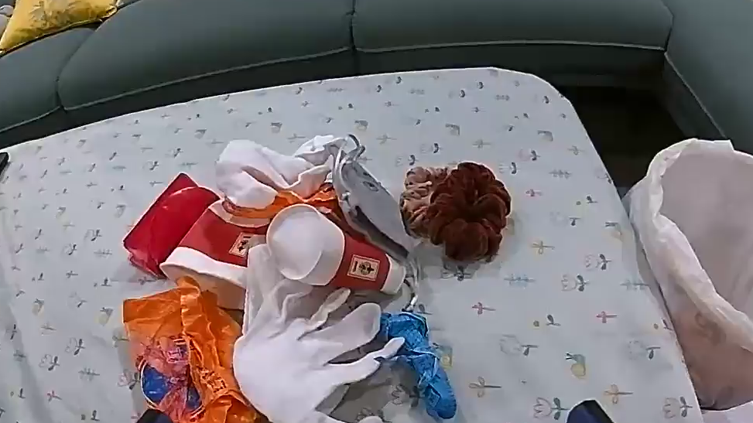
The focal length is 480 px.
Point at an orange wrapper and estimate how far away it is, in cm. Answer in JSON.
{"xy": [187, 312], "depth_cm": 34.0}
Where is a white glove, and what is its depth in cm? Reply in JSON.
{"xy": [286, 347], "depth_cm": 30.5}
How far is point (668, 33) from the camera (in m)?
0.786
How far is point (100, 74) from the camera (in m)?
0.880
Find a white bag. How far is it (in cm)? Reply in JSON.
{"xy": [751, 267], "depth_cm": 42.8}
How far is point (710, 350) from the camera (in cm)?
30.8
